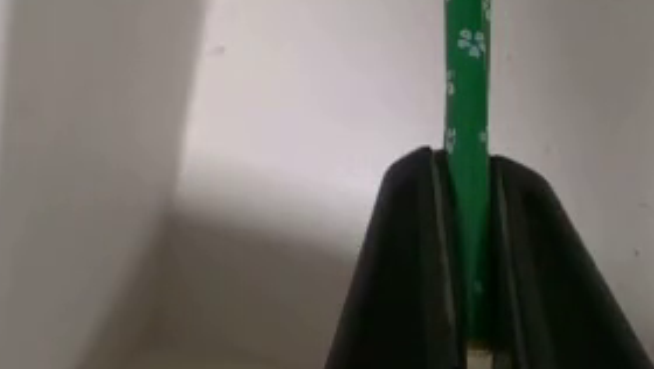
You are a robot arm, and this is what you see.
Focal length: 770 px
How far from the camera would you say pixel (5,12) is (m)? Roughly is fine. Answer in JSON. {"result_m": 0.14}
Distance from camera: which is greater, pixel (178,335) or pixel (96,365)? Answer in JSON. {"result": "pixel (178,335)"}
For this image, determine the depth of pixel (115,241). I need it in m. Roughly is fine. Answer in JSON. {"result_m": 0.25}
